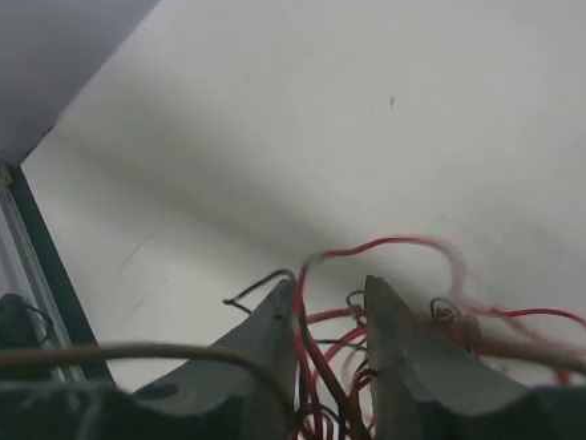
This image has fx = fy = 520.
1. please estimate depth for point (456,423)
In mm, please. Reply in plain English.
The z-distance from the camera to point (456,423) is 41mm.
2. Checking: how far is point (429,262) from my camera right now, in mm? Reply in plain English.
The distance between the lens and point (429,262) is 278mm.
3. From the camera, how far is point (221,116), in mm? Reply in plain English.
The scene depth at point (221,116) is 407mm.
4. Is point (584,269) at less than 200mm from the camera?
No.
